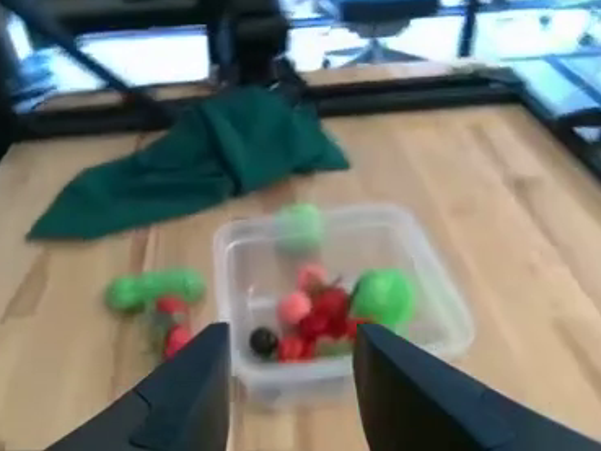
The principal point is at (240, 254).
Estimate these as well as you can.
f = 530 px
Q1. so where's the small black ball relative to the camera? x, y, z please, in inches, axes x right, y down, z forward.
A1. [0.4, 2.5, 16.1]

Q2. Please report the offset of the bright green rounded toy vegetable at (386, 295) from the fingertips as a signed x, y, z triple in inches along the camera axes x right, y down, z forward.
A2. [3.7, 0.5, 11.6]

